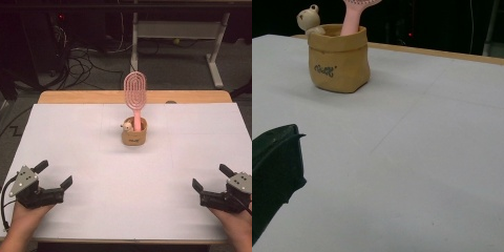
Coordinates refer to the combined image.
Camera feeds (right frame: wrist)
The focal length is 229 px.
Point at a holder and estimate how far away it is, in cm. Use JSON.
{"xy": [339, 58], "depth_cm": 28.2}
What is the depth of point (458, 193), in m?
0.17
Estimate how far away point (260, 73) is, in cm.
38.3
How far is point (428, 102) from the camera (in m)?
0.28
